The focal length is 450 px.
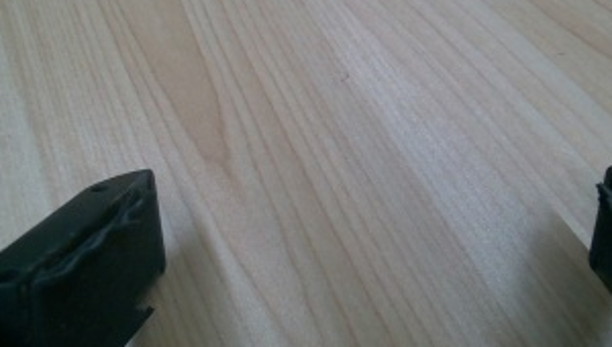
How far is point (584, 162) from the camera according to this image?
101mm

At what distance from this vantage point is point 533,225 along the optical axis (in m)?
0.096

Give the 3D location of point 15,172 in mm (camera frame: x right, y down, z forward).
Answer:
(-69, 0, 110)

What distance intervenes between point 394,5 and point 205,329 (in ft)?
0.321

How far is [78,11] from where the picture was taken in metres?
0.131

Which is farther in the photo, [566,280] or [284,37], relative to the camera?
[284,37]

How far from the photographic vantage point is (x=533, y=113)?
0.352 ft

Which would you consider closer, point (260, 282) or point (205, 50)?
point (260, 282)

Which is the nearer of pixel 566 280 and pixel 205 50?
pixel 566 280

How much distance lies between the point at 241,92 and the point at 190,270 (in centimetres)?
4.6

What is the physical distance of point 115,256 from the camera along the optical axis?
7.0 cm

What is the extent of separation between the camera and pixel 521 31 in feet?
0.387

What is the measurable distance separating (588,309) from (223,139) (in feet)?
0.290

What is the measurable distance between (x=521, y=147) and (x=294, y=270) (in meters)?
0.061

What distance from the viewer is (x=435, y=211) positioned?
99 millimetres

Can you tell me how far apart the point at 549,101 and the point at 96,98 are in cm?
11.7

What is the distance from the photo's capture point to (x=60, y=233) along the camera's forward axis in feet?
0.209

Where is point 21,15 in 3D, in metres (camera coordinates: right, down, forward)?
(-0.082, -0.046, 0.131)

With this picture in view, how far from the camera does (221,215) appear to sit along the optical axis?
10.2cm

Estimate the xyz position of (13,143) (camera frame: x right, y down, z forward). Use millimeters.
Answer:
(-72, -7, 113)

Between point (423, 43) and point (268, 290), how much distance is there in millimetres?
76
